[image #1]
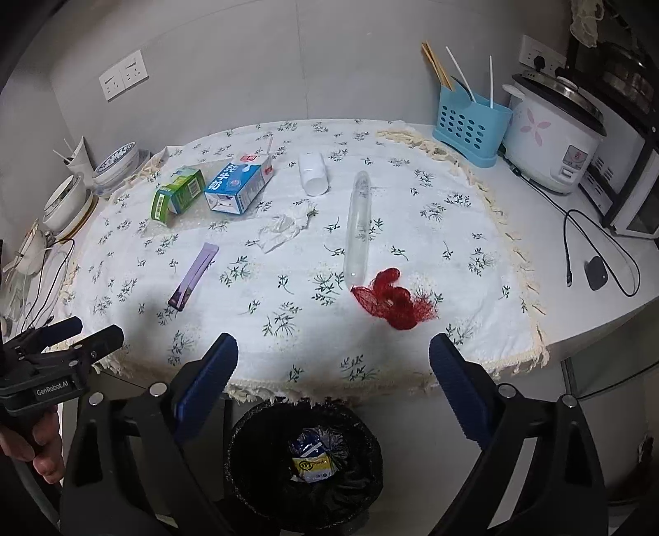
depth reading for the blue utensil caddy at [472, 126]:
39 centimeters
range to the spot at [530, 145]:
35 centimeters
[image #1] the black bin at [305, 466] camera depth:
50 centimeters
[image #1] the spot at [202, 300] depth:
28 centimeters
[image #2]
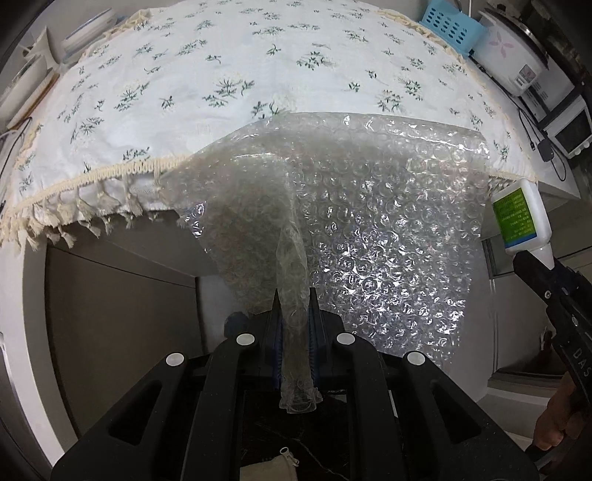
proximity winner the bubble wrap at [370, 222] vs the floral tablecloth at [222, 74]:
the bubble wrap
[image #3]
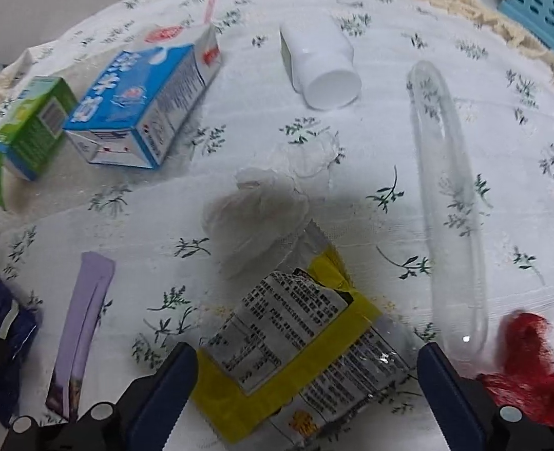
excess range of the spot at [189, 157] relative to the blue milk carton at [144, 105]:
4 centimeters
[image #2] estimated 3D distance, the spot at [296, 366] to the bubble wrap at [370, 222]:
9 centimeters
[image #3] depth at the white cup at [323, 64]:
17 centimeters
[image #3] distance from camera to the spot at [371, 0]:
27 centimeters
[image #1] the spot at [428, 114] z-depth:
51 centimeters
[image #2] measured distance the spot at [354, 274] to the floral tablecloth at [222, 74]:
21 centimeters
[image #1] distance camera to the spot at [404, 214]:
35 centimeters
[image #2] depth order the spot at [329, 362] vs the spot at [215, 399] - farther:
the spot at [329, 362]
